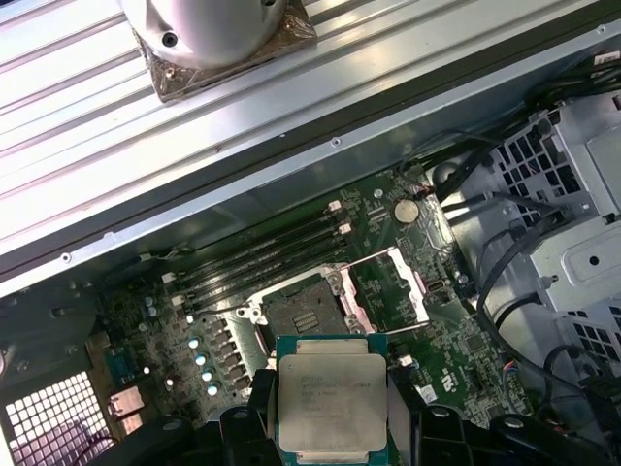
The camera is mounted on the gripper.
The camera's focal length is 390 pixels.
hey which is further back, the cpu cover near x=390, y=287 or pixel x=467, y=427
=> cpu cover near x=390, y=287
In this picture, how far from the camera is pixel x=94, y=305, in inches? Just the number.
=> 11.1
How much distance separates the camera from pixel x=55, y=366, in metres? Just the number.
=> 0.251
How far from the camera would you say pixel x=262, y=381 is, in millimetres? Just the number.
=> 143
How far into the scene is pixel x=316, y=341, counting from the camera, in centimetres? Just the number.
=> 15.8
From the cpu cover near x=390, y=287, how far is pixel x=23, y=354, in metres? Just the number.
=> 0.254
